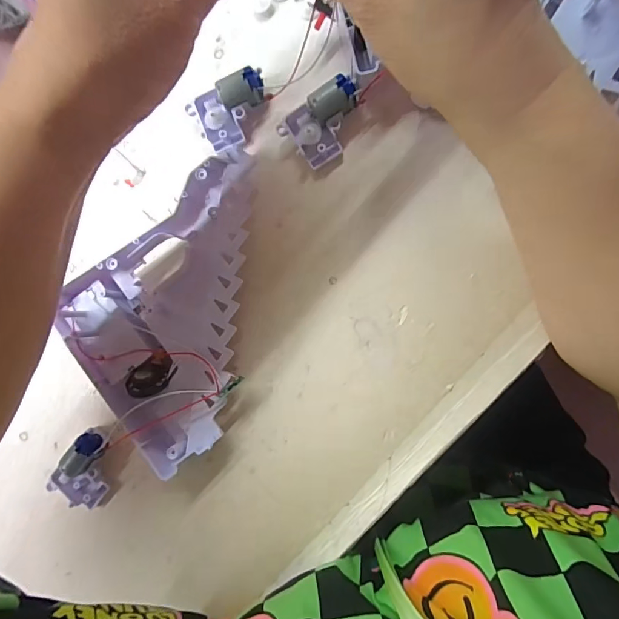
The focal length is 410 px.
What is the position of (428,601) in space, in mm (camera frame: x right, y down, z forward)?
(63, 154, 215)

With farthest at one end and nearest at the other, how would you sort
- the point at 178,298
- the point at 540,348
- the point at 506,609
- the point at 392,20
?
the point at 178,298 > the point at 540,348 > the point at 506,609 > the point at 392,20

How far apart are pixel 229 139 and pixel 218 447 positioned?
0.653 feet

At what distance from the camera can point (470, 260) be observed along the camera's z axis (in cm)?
24.3

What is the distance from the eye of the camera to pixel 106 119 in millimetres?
161

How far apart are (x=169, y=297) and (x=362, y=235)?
12.8 cm

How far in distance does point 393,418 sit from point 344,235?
0.386 feet

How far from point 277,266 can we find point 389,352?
8.9 centimetres

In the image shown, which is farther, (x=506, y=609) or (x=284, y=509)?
(x=284, y=509)

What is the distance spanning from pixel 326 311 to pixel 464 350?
0.09m

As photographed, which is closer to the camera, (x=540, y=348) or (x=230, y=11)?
(x=540, y=348)

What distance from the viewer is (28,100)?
14.5cm

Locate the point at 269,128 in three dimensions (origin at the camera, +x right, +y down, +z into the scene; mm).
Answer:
(-25, -115, 261)

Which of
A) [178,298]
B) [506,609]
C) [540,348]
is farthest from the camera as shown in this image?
[178,298]

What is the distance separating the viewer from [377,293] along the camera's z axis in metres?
0.25

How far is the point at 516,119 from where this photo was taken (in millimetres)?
152

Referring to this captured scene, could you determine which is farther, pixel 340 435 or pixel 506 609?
pixel 340 435

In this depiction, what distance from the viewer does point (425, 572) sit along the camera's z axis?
0.23m

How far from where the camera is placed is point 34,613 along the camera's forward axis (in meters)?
0.19

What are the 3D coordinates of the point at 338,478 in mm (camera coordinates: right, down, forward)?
(19, 107, 261)

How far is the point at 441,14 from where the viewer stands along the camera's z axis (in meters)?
0.13

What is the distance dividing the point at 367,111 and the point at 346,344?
14.5cm

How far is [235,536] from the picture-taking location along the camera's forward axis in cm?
27.3
